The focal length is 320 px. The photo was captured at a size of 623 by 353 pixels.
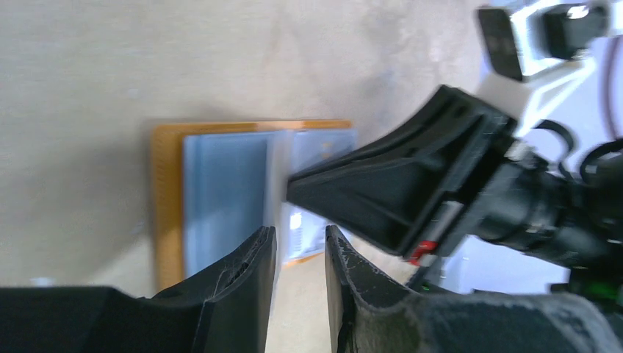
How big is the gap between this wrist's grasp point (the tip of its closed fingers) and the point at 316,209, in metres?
0.050

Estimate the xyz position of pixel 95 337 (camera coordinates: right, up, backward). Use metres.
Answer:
(-0.022, -0.016, -0.031)

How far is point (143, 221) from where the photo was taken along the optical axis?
0.142 meters

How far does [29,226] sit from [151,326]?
0.107 metres

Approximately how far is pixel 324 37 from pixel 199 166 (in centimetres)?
12.4

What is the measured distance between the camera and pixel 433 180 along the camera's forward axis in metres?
0.179

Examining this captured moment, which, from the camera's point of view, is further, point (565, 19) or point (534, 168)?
point (534, 168)

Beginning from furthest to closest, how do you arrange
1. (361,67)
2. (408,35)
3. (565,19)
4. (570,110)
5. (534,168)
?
(570,110)
(408,35)
(361,67)
(534,168)
(565,19)

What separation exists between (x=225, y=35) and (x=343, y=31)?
10.4 centimetres

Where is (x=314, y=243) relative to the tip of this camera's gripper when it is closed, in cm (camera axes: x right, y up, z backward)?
(0.7, -2.3, -9.2)

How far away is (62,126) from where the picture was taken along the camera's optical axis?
113 mm

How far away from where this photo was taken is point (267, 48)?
7.04 inches

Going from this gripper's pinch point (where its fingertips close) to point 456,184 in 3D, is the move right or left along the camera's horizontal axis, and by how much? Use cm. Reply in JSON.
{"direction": "right", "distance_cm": 8.5}

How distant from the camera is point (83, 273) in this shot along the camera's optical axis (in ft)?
0.416

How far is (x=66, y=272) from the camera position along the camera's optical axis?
0.401 feet

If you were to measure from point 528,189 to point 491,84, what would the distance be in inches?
2.72

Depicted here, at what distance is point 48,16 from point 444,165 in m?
0.181

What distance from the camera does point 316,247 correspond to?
0.243m

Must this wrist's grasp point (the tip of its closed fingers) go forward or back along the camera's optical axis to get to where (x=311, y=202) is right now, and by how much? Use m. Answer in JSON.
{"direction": "forward", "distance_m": 0.048}

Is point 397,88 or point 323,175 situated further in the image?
point 397,88

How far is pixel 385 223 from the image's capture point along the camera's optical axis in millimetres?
195

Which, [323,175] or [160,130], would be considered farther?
[323,175]

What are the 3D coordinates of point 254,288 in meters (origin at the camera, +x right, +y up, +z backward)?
(-0.018, -0.032, -0.092)

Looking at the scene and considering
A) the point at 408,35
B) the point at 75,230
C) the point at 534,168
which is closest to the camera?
the point at 75,230

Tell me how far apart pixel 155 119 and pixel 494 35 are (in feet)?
0.608

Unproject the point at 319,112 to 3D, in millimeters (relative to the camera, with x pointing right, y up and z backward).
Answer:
(2, 48, -225)

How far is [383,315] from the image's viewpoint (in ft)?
0.136
